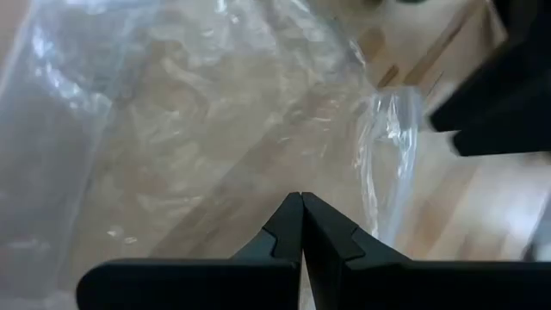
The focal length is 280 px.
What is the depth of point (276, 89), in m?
0.102
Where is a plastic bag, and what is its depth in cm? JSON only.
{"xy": [228, 81], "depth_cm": 9.2}
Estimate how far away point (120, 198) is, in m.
0.077
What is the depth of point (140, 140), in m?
0.079
